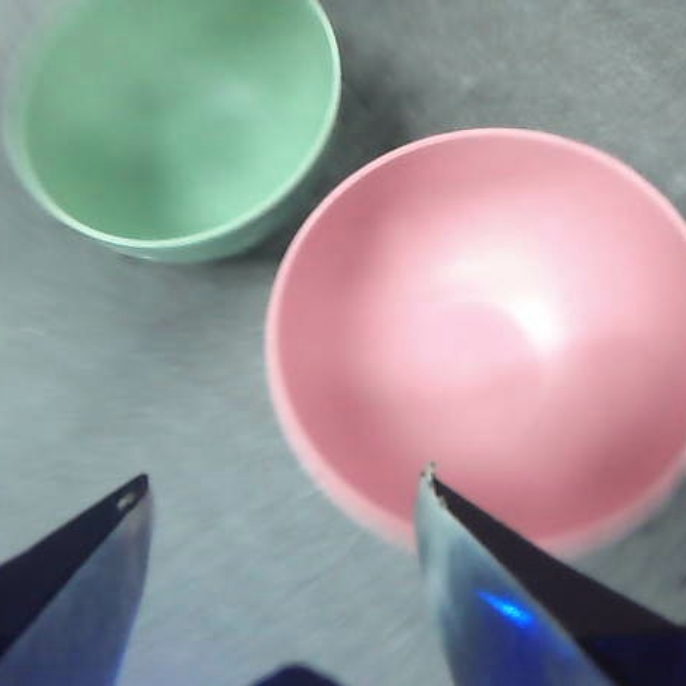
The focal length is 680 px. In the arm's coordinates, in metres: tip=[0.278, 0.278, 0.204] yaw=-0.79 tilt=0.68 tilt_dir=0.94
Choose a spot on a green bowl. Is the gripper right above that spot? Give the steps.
Green bowl: at (176, 129)
Spot straight below the gripper: (329, 539)
Offset right in the image: about -0.080 m
Offset up in the image: about 0.209 m
Image right, in the arm's axes = (cos(yaw), sin(yaw)) = (cos(-0.79), sin(-0.79)) = (0.704, -0.710)
Image up, in the arm's axes = (-sin(yaw), cos(yaw)) = (0.710, 0.704)
Move = offset right * image right + offset up * image up = -0.080 * (0.704, -0.710) + 0.209 * (0.710, 0.704) = (0.092, 0.204) m
New position = tip + move = (0.278, 0.278) + (0.092, 0.204) = (0.370, 0.482) m
Distance to move = sqrt(0.092^2 + 0.204^2) = 0.224 m
Lined up (within 0.02 m)? 0.224 >= 0.02, so no
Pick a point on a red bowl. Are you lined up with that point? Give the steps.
Red bowl: at (500, 333)
Spot straight below the gripper: (329, 539)
Offset right in the image: about 0.079 m
Offset up in the image: about 0.091 m
Image right, in the arm's axes = (cos(yaw), sin(yaw)) = (cos(-0.79), sin(-0.79)) = (0.704, -0.710)
Image up, in the arm's axes = (-sin(yaw), cos(yaw)) = (0.710, 0.704)
Move = offset right * image right + offset up * image up = 0.079 * (0.704, -0.710) + 0.091 * (0.710, 0.704) = (0.120, 0.008) m
New position = tip + move = (0.278, 0.278) + (0.120, 0.008) = (0.398, 0.286) m
Distance to move = sqrt(0.120^2 + 0.008^2) = 0.120 m
Lined up (within 0.02 m)? 0.120 >= 0.02, so no
